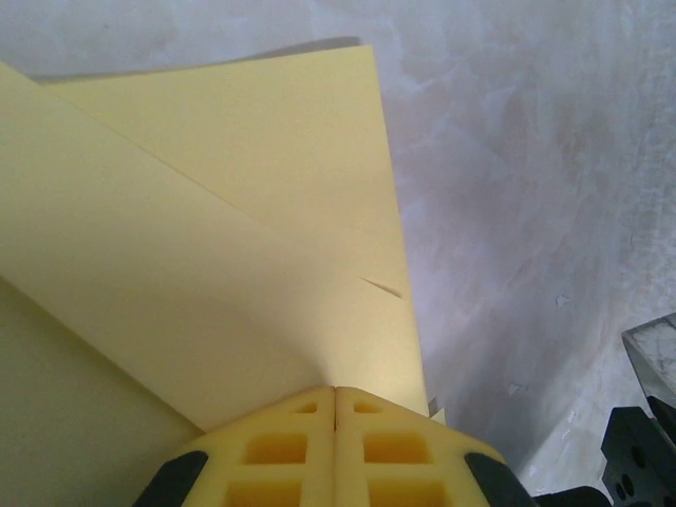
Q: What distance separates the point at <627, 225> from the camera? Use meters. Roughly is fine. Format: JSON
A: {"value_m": 0.25}
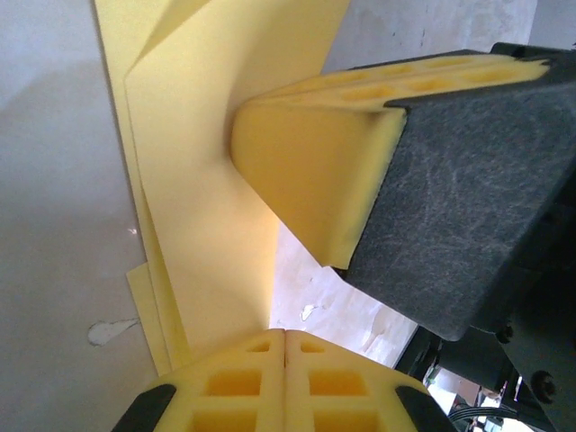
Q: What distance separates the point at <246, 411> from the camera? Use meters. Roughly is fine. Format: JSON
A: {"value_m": 0.06}
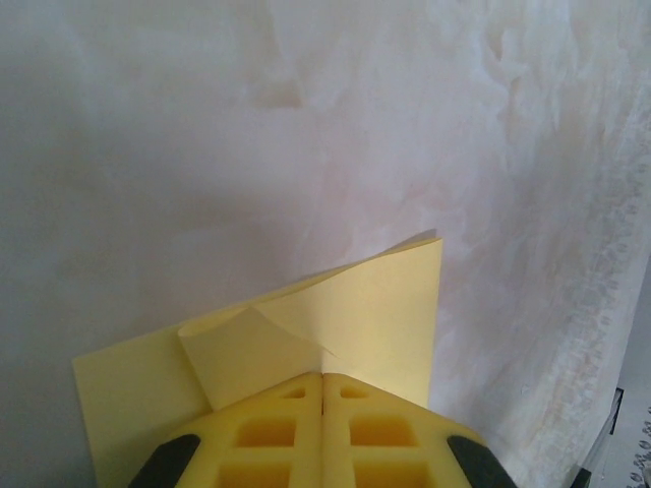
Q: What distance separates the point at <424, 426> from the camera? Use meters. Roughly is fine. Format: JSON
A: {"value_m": 0.07}
